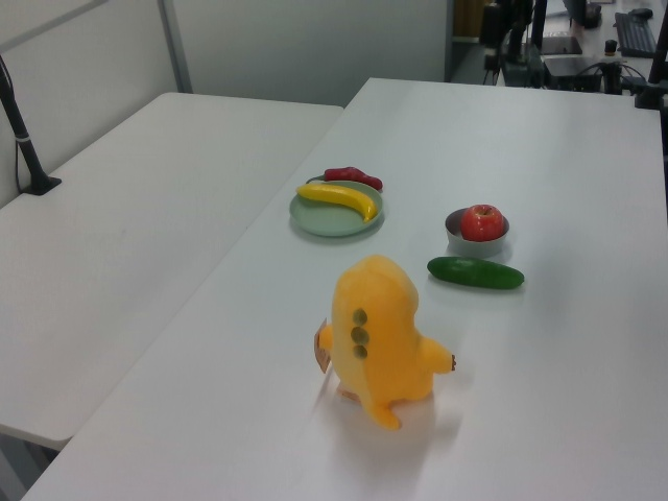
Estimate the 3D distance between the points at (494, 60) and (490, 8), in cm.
8.2
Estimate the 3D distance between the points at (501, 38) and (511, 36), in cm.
9.5
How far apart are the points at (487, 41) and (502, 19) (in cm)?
4.9
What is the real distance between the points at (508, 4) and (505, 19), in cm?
2.2
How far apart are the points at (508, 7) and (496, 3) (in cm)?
2.0
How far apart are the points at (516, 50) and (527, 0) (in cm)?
8.0
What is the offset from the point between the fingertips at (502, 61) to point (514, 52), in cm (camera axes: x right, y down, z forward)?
2.6, -2.2, 2.7
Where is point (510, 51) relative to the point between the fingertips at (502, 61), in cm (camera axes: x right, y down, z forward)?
2.2, -2.5, 2.9
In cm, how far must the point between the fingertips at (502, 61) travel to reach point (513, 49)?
4.4
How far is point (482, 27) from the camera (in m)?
0.969
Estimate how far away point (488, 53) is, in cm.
100.1
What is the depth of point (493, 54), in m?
0.996
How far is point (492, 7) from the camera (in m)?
0.951
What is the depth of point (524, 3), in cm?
99.7
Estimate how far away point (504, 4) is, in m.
0.965
